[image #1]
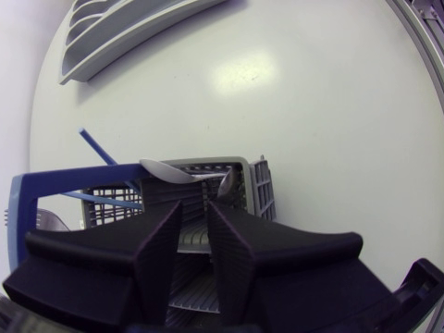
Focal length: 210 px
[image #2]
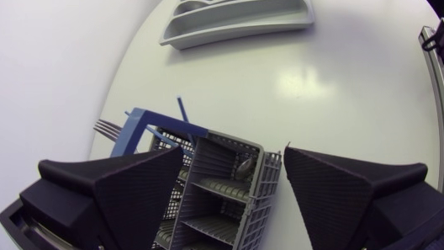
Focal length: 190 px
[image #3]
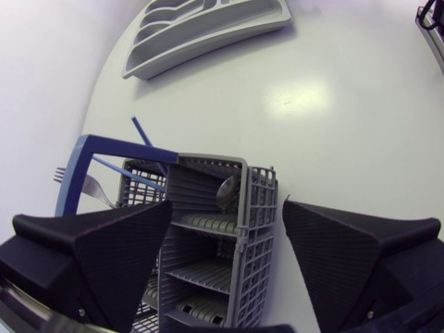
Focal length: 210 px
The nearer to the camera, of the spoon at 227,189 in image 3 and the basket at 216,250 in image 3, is the spoon.
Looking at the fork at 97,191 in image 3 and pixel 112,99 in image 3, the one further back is pixel 112,99 in image 3.
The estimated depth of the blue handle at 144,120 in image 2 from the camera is 5.4 inches.
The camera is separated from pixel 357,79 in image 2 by 9.8 inches.
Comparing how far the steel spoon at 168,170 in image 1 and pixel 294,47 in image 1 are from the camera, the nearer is the steel spoon at 168,170 in image 1.
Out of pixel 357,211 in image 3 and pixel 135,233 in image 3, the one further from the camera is pixel 357,211 in image 3.
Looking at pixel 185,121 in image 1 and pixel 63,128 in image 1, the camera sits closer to pixel 185,121 in image 1.
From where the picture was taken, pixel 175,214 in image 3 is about 7.5 inches away.
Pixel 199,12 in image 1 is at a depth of 10.3 inches.
